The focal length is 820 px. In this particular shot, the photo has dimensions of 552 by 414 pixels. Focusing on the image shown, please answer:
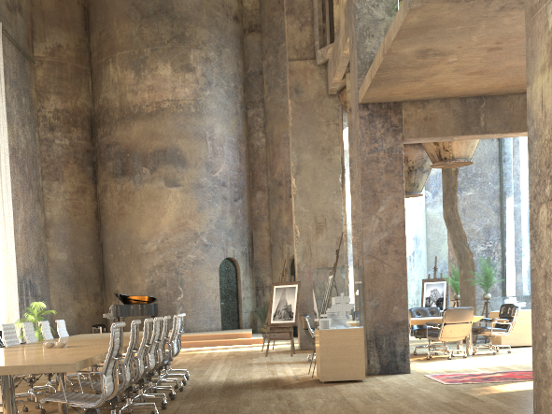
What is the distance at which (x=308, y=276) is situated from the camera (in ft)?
61.8

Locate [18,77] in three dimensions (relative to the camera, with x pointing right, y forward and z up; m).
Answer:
(-7.33, 23.98, 3.65)

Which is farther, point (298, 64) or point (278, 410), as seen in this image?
point (298, 64)

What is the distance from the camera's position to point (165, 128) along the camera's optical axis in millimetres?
25706

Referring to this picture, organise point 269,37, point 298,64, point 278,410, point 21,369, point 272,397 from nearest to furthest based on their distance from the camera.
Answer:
point 21,369
point 278,410
point 272,397
point 298,64
point 269,37

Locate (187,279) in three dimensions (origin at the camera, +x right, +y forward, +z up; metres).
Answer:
(-2.72, 25.23, -2.21)

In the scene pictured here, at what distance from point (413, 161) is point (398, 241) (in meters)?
9.38

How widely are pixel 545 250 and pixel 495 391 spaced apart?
457cm

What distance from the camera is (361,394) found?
9384 millimetres

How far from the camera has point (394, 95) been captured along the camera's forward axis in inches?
467

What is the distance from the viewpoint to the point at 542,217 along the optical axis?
518 centimetres

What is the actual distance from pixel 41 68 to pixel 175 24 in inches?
171

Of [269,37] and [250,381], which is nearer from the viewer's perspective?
[250,381]

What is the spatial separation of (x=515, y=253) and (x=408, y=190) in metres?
10.2

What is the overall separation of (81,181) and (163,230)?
340 centimetres

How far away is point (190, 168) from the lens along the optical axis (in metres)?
25.7

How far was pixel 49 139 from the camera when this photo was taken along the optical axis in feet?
85.2

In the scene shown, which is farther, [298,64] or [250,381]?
[298,64]

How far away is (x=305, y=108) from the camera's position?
63.2 feet

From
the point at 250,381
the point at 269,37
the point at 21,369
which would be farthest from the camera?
the point at 269,37

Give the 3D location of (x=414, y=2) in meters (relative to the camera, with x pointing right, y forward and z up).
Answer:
(1.28, 8.32, 1.87)

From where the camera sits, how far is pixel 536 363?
5.23 metres

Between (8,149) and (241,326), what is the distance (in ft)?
29.3
